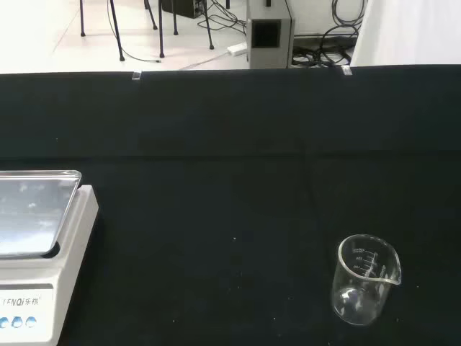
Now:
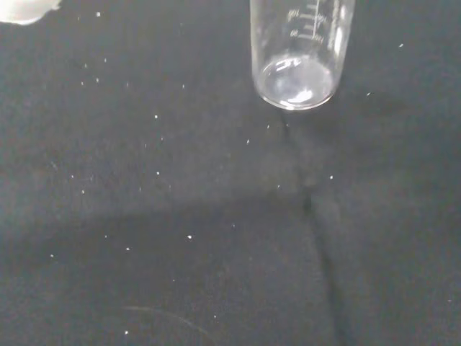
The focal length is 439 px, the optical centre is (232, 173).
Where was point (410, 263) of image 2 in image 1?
out of view
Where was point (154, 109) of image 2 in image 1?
[271, 312]
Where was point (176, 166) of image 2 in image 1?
out of view
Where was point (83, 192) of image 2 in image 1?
out of view
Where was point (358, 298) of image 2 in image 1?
out of view
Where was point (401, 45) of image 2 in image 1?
[416, 285]
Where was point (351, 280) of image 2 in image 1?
out of view
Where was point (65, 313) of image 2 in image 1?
out of view
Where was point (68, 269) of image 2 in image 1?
out of view
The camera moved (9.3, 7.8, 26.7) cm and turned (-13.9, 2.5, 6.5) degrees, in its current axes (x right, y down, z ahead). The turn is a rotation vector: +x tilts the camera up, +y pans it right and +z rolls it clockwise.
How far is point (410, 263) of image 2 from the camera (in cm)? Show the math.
Match in image 1: out of view, so can't triangulate
Depth by eye ≈ 24.5 cm
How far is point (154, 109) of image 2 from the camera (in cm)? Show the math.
Match in image 1: (271, 312)
Lens distortion: small
Without the rotation = (271, 312) rotated by (13.9, -2.5, -6.5) degrees = (259, 197)
Disparity in x = 259 - 154 = 105 px
Pixels from centre = 259 - 232 = 27 px
Depth = (focal length × move right - pixels from centre × move ahead) / disparity = (439 × 9.3 - 27 × 26.7) / 105 = (4082.7 - 720.9) / 105 = 3361.8 / 105 = 32.0 cm
